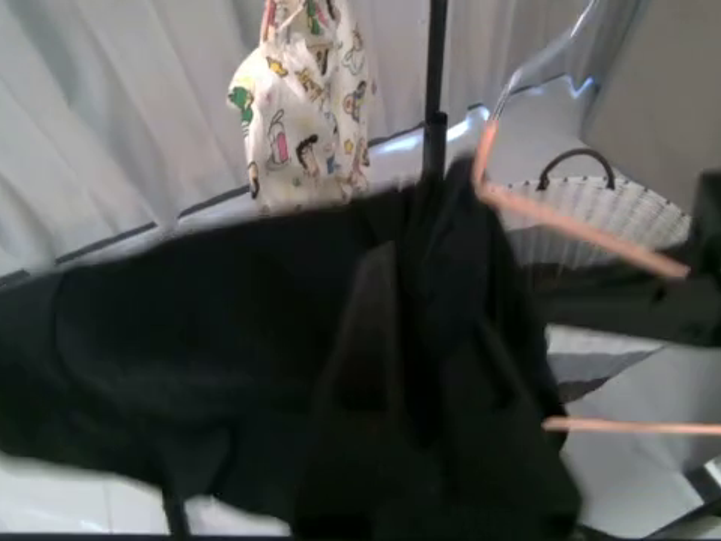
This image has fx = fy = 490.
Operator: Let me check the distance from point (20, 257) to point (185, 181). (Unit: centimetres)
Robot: 52.7 centimetres
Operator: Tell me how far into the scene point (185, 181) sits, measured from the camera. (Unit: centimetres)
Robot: 154.4 centimetres
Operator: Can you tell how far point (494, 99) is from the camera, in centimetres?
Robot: 176.7 centimetres
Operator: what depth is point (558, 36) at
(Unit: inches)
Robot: 66.2 inches
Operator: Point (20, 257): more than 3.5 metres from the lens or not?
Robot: no
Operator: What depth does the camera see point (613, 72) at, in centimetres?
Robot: 154.7 centimetres
